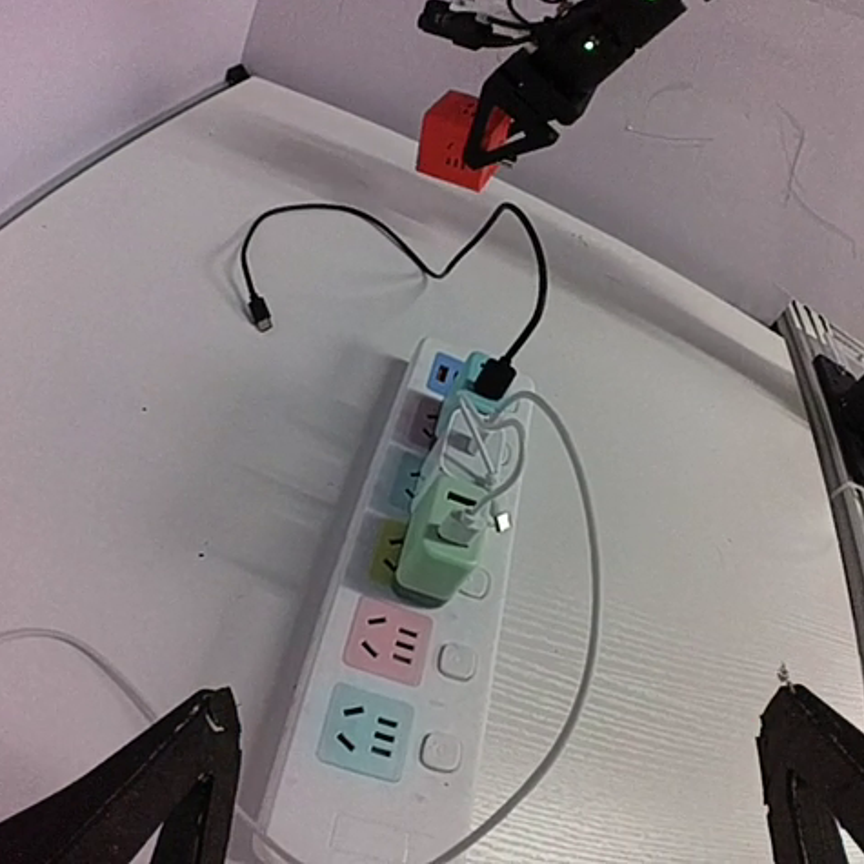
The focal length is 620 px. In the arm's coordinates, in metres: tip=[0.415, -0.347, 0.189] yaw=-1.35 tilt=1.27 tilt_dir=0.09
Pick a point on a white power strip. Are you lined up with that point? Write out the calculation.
White power strip: pixel (370, 783)
Going straight down, the gripper lands at: (344, 828)
Error right in the image ~ 0.009 m
Error up in the image ~ 0.020 m
Image right, in the arm's axes = (cos(yaw), sin(yaw)) = (cos(-1.35), sin(-1.35)) = (0.219, -0.976)
Image up, in the arm's axes = (-sin(yaw), cos(yaw)) = (0.976, 0.219)
Move = error right * image right + error up * image up = 0.009 * (0.219, -0.976) + 0.020 * (0.976, 0.219) = (0.021, -0.004) m
Target = tip + move = (0.415, -0.347) + (0.021, -0.004) = (0.436, -0.351) m
Length of the move = sqrt(0.021**2 + (-0.004)**2) = 0.021 m
Lined up (within 0.02 m)? 0.021 >= 0.02, so no
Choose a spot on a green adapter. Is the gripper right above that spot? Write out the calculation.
Green adapter: pixel (435, 564)
Going straight down, the gripper lands at: (344, 828)
Error right in the image ~ 0.017 m
Error up in the image ~ 0.099 m
Image right, in the arm's axes = (cos(yaw), sin(yaw)) = (cos(-1.35), sin(-1.35)) = (0.219, -0.976)
Image up, in the arm's axes = (-sin(yaw), cos(yaw)) = (0.976, 0.219)
Move = error right * image right + error up * image up = 0.017 * (0.219, -0.976) + 0.099 * (0.976, 0.219) = (0.100, 0.005) m
Target = tip + move = (0.415, -0.347) + (0.100, 0.005) = (0.515, -0.342) m
Length of the move = sqrt(0.100**2 + 0.005**2) = 0.100 m
Lined up (within 0.02 m)? 0.100 >= 0.02, so no
